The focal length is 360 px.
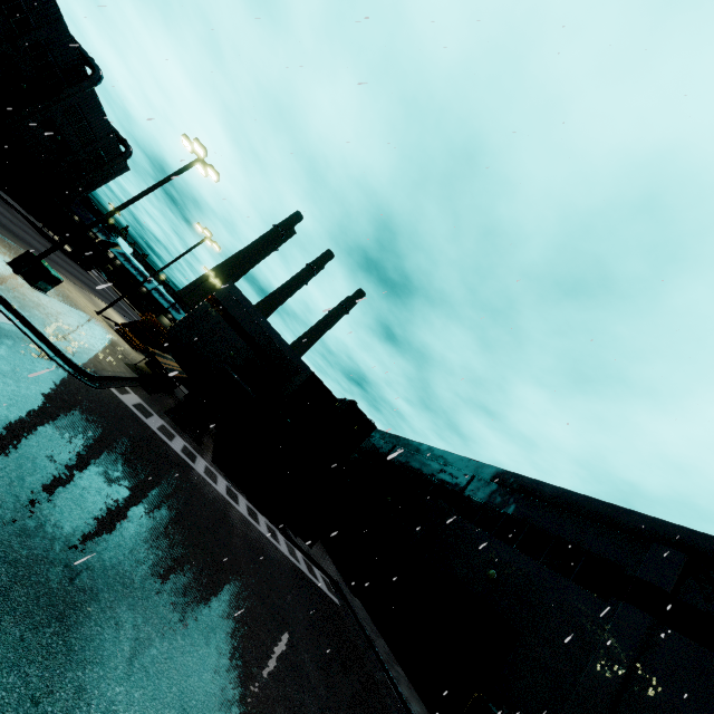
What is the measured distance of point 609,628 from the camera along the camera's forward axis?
11992mm

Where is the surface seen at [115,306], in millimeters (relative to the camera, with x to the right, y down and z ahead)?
(-32771, -6887, 48438)

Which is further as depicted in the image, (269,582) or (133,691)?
(269,582)

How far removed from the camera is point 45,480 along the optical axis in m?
6.31

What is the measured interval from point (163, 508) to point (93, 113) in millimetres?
54139

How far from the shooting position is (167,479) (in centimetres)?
1148

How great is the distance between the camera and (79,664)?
4137 mm

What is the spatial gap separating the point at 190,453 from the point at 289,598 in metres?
8.12

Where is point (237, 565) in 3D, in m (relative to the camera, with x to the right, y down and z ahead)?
(-3.52, 6.11, 10.49)

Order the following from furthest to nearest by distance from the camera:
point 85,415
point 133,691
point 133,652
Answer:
point 85,415, point 133,652, point 133,691

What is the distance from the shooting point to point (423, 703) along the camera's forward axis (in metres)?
14.1

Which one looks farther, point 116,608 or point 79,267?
point 79,267

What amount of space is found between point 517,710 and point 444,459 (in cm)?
1447

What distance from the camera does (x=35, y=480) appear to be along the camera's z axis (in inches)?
240

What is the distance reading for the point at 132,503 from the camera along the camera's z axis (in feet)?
27.0

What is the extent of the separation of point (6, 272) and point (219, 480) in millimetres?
12178

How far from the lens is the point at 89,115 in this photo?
4281 centimetres

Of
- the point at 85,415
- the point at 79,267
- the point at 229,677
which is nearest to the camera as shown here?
the point at 229,677

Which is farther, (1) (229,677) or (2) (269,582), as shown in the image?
(2) (269,582)

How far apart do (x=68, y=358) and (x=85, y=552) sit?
28.8 ft

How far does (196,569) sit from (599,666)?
12889mm

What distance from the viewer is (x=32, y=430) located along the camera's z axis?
7270 mm

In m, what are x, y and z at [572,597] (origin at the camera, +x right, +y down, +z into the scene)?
(8.25, 9.19, 13.64)
